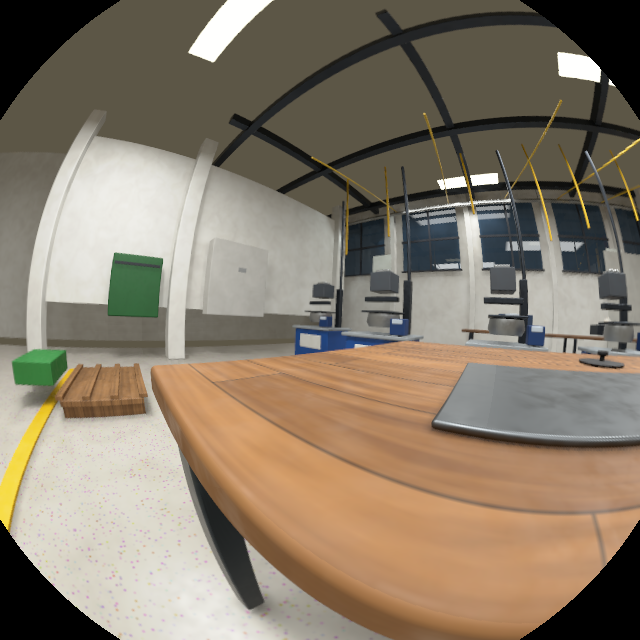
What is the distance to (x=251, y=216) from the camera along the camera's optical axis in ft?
16.54

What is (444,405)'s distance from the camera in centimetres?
19.3

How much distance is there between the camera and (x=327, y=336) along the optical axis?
445.9 centimetres

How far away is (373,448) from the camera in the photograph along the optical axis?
0.461 ft

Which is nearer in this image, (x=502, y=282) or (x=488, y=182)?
(x=502, y=282)

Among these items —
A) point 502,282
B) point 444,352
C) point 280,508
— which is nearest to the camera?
point 280,508

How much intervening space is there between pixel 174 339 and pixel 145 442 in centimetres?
307.0

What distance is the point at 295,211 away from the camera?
6095mm

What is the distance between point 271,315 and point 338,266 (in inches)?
136.71

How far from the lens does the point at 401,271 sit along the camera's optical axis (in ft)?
22.68

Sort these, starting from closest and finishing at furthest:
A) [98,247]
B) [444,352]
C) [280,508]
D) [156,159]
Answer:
[280,508] < [444,352] < [98,247] < [156,159]

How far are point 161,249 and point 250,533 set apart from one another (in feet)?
15.94

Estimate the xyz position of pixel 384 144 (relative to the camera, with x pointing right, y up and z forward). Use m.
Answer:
(1.427, 3.882, 3.836)

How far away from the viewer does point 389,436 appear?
158mm

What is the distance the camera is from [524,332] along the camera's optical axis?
6.916ft

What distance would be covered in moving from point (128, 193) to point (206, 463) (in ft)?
16.99

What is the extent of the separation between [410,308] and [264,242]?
392.5cm

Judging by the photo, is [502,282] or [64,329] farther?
[64,329]

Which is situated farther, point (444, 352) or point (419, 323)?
point (419, 323)

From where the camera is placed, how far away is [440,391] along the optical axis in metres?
0.27

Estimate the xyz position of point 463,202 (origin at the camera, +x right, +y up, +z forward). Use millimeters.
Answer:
(4225, 3459, 5133)

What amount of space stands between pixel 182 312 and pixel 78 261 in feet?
7.91

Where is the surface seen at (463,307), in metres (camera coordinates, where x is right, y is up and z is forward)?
(4.126, 0.359, 5.633)
